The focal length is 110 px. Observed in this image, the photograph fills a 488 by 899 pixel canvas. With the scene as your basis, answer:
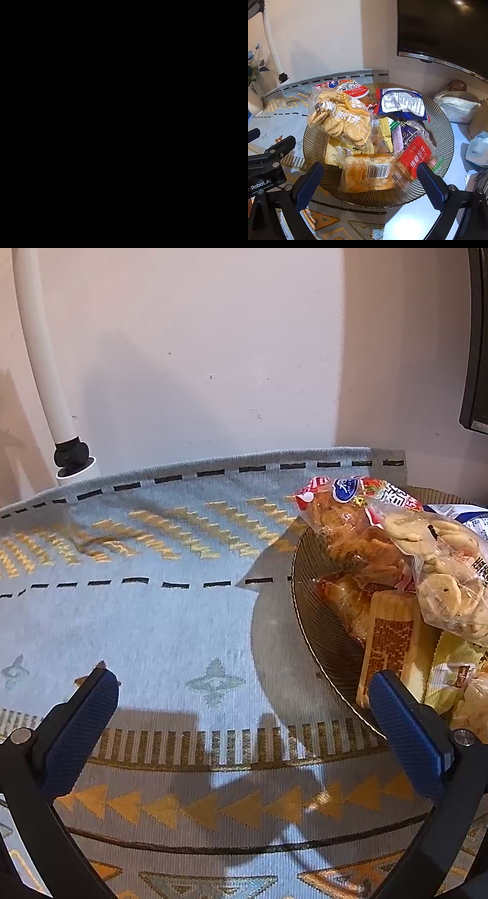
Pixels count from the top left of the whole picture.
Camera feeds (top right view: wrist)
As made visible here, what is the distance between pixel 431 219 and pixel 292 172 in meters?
0.304

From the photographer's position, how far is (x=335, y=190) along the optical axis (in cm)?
12.3

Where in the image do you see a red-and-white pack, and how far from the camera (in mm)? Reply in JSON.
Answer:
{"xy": [354, 88], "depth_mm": 208}

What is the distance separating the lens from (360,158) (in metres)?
0.138

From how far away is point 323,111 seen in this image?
0.119m

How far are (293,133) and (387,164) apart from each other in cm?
28.6

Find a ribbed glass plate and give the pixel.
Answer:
[441, 118]

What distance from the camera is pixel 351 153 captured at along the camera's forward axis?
149mm

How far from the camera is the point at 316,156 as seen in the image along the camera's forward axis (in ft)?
0.571

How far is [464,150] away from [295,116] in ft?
1.635

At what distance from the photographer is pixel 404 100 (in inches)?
7.51

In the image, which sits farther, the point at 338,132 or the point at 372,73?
the point at 372,73

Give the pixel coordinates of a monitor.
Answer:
(460, 31)

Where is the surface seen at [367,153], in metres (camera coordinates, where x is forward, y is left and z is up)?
(0.153, 0.001, -0.046)

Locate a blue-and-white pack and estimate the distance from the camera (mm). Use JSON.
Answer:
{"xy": [402, 103], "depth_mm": 189}

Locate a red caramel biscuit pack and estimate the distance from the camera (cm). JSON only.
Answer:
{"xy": [415, 157], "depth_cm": 13.4}

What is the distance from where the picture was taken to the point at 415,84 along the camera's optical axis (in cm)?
33.7

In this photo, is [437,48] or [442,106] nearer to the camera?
[437,48]

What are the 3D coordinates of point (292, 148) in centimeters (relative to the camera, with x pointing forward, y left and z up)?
(12.2, 10.0, -3.5)

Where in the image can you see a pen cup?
(486, 120)

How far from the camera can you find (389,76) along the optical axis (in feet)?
1.006

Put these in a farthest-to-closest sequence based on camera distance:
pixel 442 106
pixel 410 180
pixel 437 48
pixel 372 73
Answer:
pixel 372 73 → pixel 442 106 → pixel 437 48 → pixel 410 180

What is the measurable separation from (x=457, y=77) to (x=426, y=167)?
1.194ft
